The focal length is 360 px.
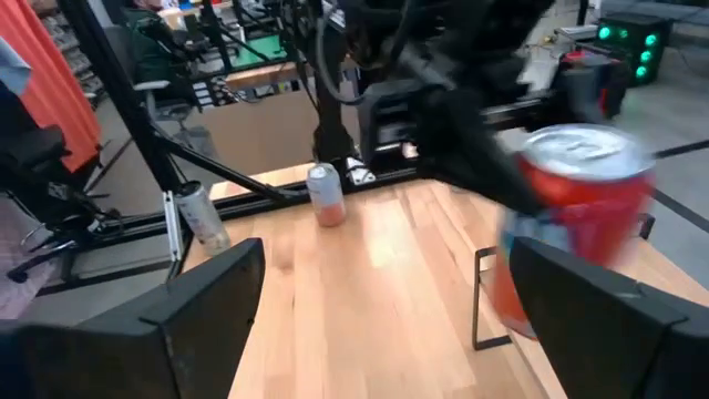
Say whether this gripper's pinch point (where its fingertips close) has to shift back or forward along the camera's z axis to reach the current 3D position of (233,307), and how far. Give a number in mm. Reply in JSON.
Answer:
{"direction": "back", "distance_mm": 24}

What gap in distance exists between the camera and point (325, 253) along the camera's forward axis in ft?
2.292

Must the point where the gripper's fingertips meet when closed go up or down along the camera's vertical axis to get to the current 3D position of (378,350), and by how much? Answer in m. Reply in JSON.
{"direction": "down", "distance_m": 0.196}

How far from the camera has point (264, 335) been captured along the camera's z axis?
567mm

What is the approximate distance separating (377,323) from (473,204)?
0.337 m

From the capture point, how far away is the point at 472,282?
583mm

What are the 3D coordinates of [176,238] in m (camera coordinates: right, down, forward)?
(-0.379, 0.083, 0.762)

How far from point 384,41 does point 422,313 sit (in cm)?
39.7

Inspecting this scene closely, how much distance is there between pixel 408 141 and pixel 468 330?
39.1 cm

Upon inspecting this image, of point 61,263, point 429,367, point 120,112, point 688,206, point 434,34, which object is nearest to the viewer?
point 434,34

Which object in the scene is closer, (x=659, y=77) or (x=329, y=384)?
(x=329, y=384)

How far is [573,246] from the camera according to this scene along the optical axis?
17.3 cm

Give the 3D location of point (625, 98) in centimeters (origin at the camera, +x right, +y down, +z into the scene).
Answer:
(207.6, -78.1, 273.9)

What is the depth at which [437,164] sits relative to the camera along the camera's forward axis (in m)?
0.218

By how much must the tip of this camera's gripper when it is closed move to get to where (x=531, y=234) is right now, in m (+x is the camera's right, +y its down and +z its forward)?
(0.075, -0.002, 0.066)

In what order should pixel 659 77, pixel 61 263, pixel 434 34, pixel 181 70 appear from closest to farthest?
pixel 434 34 → pixel 181 70 → pixel 61 263 → pixel 659 77

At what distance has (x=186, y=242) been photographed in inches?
31.33

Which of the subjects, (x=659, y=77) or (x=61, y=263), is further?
(x=659, y=77)

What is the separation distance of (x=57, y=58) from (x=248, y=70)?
241.0cm

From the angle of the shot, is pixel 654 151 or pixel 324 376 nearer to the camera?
pixel 324 376

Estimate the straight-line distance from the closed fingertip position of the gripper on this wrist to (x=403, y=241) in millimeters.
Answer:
587

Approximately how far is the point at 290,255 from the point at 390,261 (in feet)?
0.652

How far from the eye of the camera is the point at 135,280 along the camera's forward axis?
78.90 inches

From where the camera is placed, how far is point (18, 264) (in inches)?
86.64

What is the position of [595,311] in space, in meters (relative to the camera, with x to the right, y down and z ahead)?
(0.049, 0.023, 0.073)

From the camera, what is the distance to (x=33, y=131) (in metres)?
2.344

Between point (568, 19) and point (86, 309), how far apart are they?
14.828 feet
